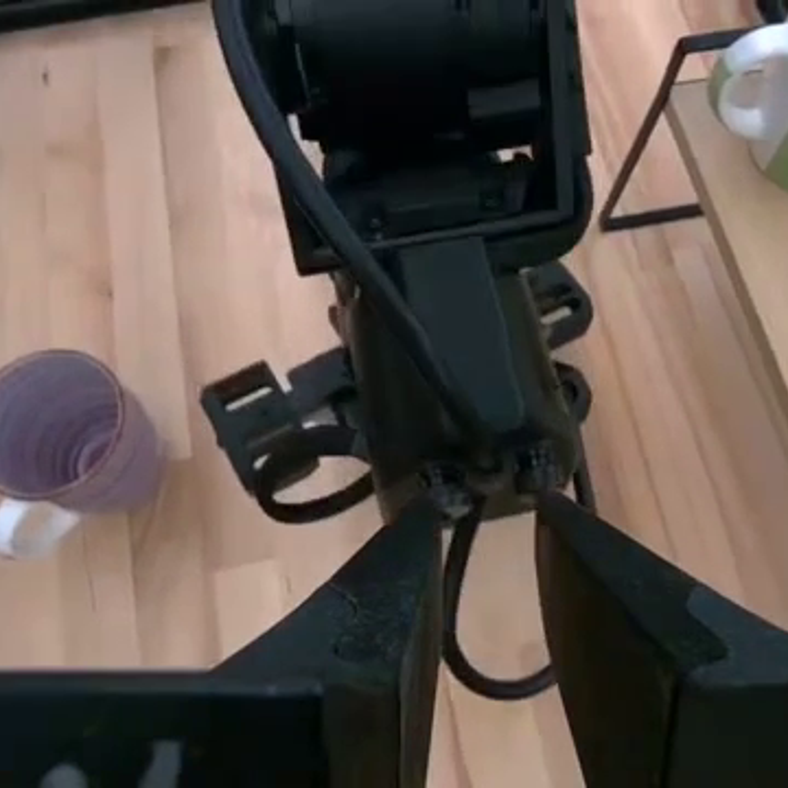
Prompt: How far must I push the gripper forward so the fingertips line up with the ribbed lilac mug?
Response: 12.5 inches in the pointing direction.

Prompt: Is the fingertip distance to the handle seen at (31, 524) shorter than 8 inches? Yes or no?
Response: no

Prompt: how much do we shift the wrist sideways to center the fingers on the ribbed lilac mug
Response: It's 9.6 inches left.

